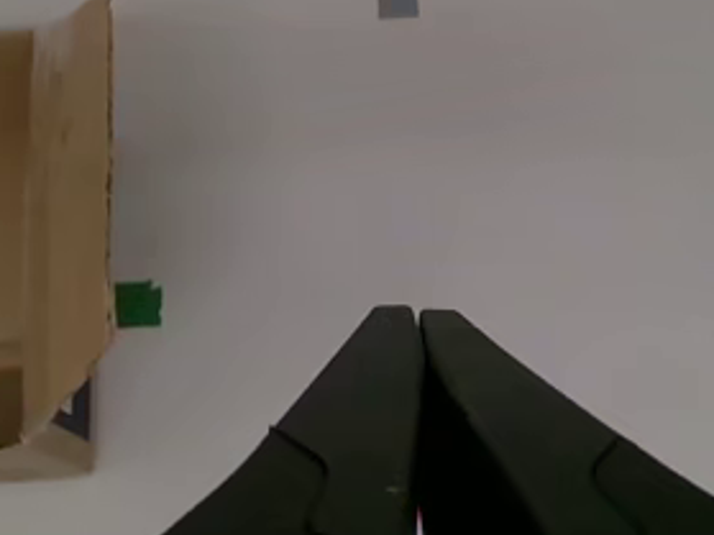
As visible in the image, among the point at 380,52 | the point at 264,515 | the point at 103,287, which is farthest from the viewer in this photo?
the point at 380,52

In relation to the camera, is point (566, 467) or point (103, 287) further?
point (103, 287)

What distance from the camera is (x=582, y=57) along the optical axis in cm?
58.8

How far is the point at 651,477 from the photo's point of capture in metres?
0.070

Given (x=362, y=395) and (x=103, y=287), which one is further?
(x=103, y=287)

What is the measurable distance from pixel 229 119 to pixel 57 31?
14.7 centimetres

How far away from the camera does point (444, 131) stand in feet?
1.888

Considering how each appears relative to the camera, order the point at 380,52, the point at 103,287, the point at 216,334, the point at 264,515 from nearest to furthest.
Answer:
the point at 264,515, the point at 103,287, the point at 216,334, the point at 380,52

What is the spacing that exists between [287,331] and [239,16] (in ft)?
0.673

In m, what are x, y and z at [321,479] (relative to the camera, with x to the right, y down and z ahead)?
(-0.002, 0.014, 0.068)

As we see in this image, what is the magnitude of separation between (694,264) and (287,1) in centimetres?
28.7

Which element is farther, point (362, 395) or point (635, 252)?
point (635, 252)

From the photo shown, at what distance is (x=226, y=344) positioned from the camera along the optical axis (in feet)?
1.764

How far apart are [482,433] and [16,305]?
50.4cm

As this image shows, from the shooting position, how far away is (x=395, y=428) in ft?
0.251

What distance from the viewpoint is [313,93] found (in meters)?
0.587

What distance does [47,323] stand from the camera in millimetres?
409

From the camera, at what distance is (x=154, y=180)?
0.573 meters

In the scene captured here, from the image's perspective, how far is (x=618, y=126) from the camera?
1.876ft

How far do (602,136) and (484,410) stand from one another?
1.690 feet

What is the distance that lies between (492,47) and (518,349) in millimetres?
186

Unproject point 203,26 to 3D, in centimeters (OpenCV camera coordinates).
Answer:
(-9.4, -14.9, 60.5)

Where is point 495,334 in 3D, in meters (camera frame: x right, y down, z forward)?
(0.074, 0.035, 0.535)
